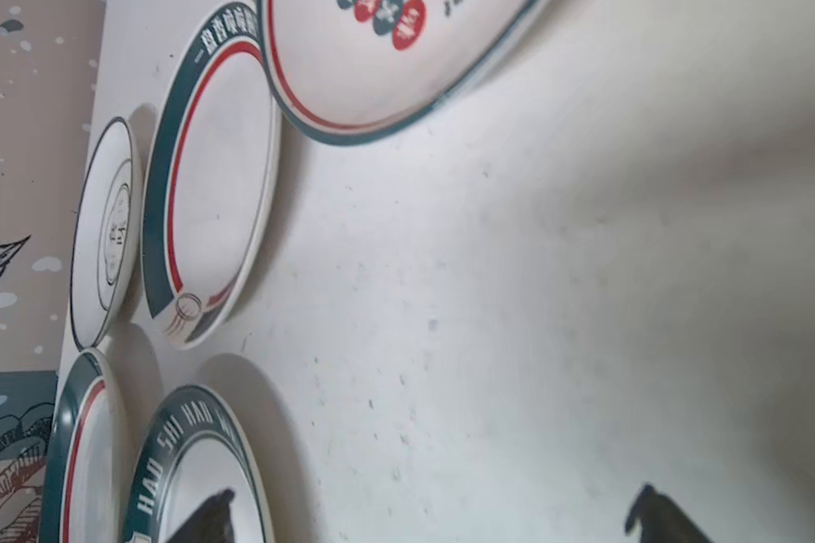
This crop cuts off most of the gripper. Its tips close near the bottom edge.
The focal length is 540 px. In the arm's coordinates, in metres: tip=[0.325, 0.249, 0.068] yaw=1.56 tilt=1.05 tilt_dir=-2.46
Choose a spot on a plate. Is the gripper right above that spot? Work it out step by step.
Plate: at (217, 130)
Spot straight below the gripper: (599, 480)
Error right in the picture ≈ -0.235 m
Error up in the picture ≈ 0.153 m
Picture right, in the arm's axes = (cos(yaw), sin(yaw)) = (cos(1.56), sin(1.56)) = (0.011, 1.000)
Picture up, in the arm's axes = (-sin(yaw), cos(yaw)) = (-1.000, 0.011)
Move = error right × picture right + error up × picture up = -0.235 × (0.011, 1.000) + 0.153 × (-1.000, 0.011) = (-0.156, -0.233) m
Goal = tip + move = (0.325, 0.249) + (-0.156, -0.233) = (0.169, 0.016) m
Length of the move = √((-0.156)² + (-0.233)²) = 0.280 m
Lined up (within 0.02 m)? 0.280 ≥ 0.02, so no
